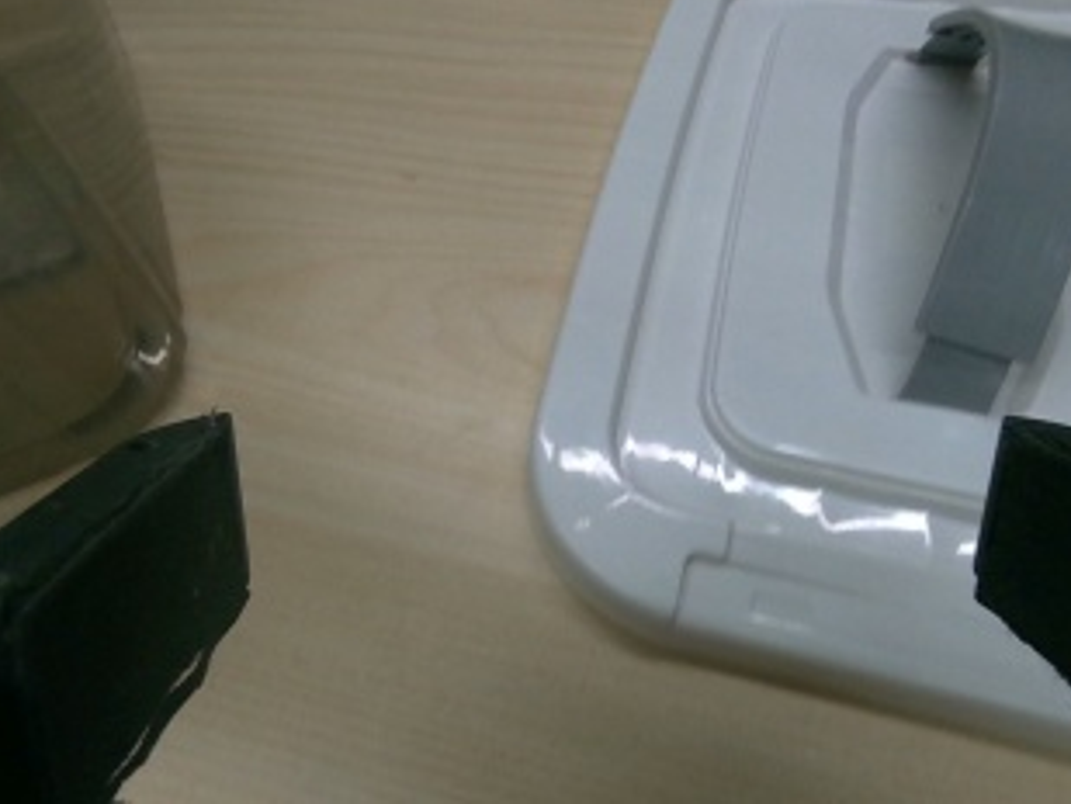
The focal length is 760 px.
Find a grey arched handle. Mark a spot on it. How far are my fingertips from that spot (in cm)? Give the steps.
Where the fingertips would meet: pixel (599, 431), depth: about 11.2 cm
Grey arched handle: pixel (986, 310), depth: about 15.4 cm
Forward = object depth - fingertip depth = 15.4 - 11.2 = 4.2 cm
Right of the fingertips: about 8.3 cm
Down from the fingertips: about -2.2 cm
Straight-line distance = sqrt(forward^2 + right^2 + down^2) = sqrt(4.2^2 + 8.3^2 + (-2.2)^2) = 9.6 cm
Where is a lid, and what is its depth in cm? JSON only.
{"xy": [764, 490], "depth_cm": 15.8}
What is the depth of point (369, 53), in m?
0.262
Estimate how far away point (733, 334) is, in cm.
17.7
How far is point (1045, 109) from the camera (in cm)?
15.1
